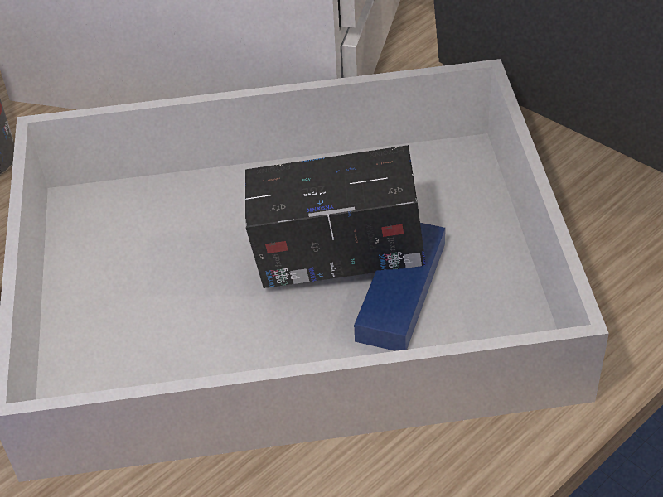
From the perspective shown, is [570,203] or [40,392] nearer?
[40,392]

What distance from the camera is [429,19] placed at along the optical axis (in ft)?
3.69

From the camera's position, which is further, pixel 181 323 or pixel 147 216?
pixel 147 216

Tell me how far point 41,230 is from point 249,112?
0.19 metres

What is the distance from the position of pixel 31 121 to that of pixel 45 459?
0.30m

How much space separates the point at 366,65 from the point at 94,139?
0.24 meters

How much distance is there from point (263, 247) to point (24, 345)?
0.601ft

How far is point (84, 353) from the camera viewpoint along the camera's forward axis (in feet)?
2.78

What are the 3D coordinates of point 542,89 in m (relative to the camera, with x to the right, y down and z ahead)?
(0.182, -0.137, 0.987)

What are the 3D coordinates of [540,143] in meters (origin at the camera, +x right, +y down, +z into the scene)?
(0.181, -0.091, 0.990)

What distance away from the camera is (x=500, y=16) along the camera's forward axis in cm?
95.9

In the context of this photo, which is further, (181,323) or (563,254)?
(181,323)

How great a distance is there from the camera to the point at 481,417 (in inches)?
31.28

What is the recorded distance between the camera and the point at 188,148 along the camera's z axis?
37.98 inches

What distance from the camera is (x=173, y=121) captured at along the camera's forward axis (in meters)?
0.94

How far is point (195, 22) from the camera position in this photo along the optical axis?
0.94 meters

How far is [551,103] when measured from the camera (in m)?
0.99
